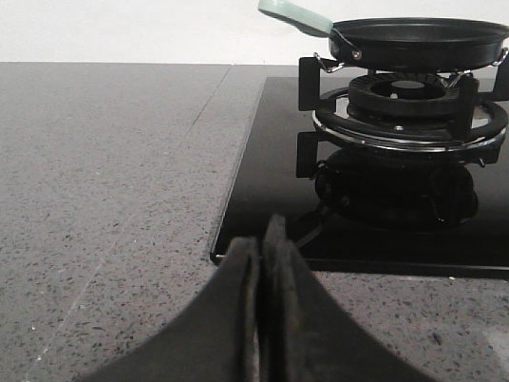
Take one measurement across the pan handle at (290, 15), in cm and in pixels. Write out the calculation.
True span ≈ 6.1 cm
Opposite edges: (259, 2), (329, 31)
Span in the image = sqrt((329 - 259)^2 + (31 - 2)^2) = 76 px
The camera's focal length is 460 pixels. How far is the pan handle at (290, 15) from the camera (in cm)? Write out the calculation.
Depth = focal length * true span / span in the image = 460 * 6.1 / 76 = 36.9 cm
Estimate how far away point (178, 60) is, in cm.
72.4
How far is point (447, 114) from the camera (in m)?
0.403
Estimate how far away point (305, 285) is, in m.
0.092
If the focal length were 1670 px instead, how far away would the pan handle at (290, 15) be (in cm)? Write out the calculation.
Depth = focal length * true span / span in the image = 1670 * 6.1 / 76 = 134.0 cm
